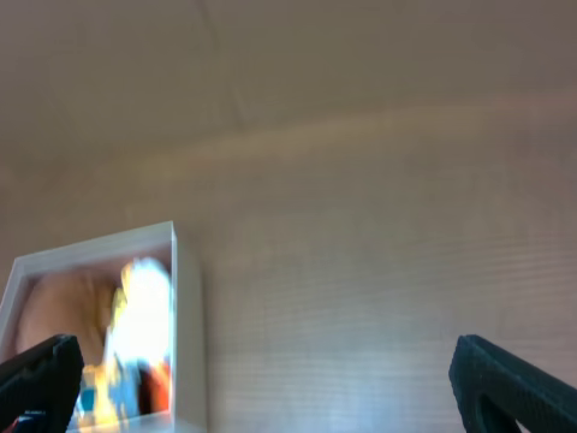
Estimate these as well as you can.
sideways move needed to align with the container seen at [190, 325]?
Answer:
Left by 0.073 m
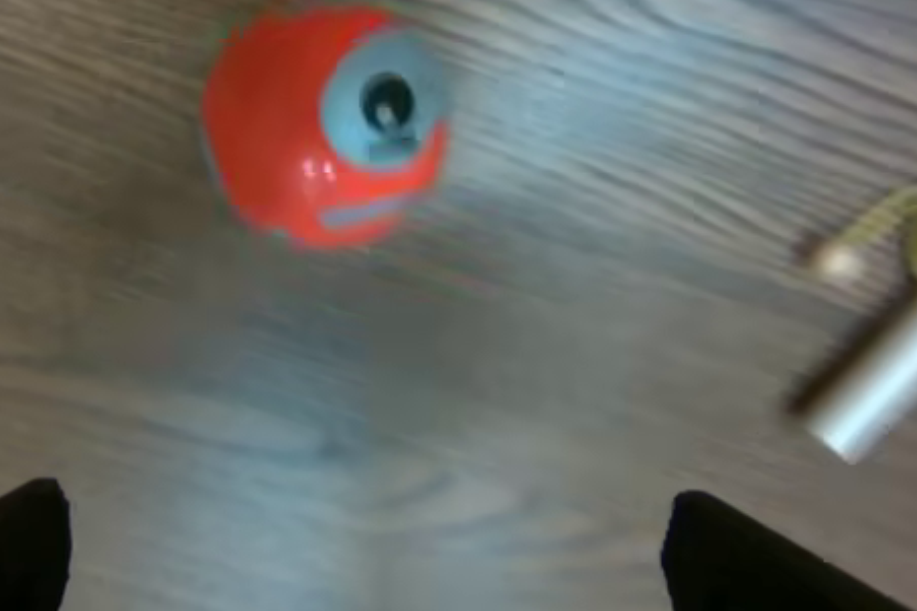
sideways move needed to align with the red ball seen at [325, 120]?
Answer:
Left by 0.009 m
